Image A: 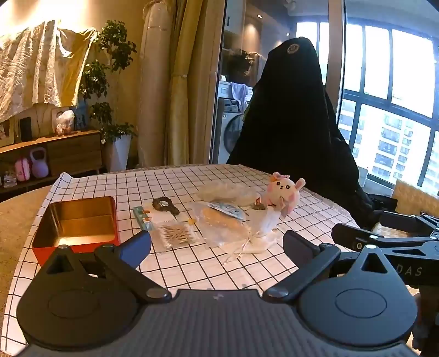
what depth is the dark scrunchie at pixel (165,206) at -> 50.9 cm
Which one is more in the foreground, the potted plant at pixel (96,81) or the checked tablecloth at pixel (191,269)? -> The checked tablecloth
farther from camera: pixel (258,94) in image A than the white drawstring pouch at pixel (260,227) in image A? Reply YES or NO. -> YES
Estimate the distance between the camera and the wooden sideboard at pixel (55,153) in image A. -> 131.7 cm
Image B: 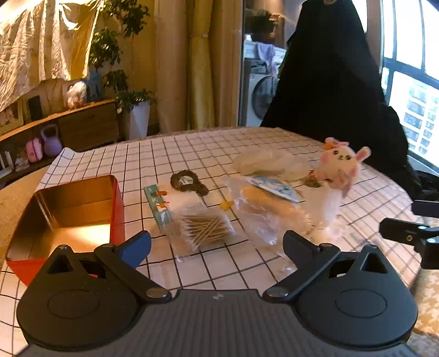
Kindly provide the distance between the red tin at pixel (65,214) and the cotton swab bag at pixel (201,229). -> 27.9 cm
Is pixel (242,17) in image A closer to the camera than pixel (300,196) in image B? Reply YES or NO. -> NO
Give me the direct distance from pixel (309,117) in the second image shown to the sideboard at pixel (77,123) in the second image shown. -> 160.0 cm
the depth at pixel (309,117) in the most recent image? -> 72.9 cm
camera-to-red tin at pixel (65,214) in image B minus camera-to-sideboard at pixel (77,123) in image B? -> -98.0 cm
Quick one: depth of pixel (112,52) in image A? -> 142.3 cm
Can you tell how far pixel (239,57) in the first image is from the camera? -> 235.5 cm
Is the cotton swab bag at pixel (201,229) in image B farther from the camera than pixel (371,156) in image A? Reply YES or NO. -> NO
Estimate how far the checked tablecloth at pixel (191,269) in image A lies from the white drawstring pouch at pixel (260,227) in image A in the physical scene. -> 19.2 cm
